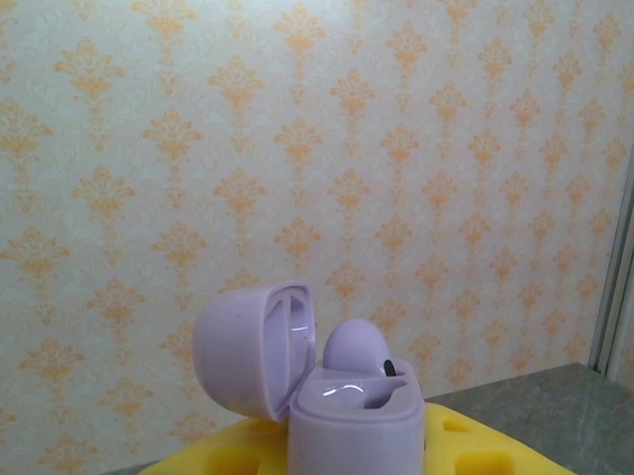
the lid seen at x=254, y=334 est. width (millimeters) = 19
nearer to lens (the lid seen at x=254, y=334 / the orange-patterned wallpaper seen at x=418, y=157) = lid
